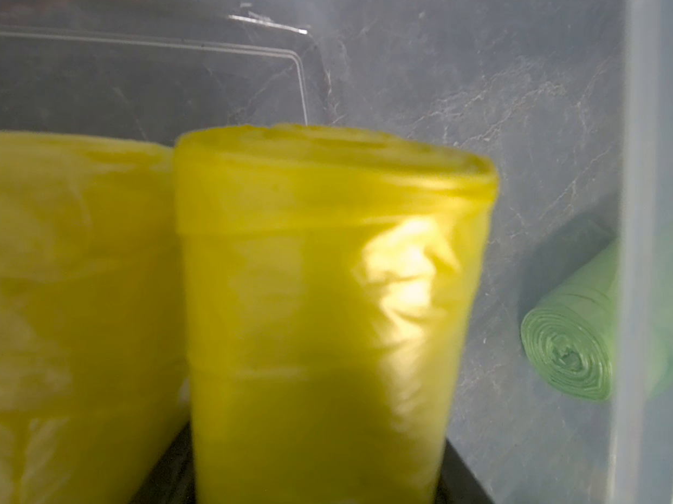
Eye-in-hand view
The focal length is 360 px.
* **the green roll located at (569, 329) left-right offset from the gripper axis:** Right 0.137 m.
* **forward distance from the gripper tips along the gripper's pointing direction to the green roll located at (569, 329):** 0.080 m.
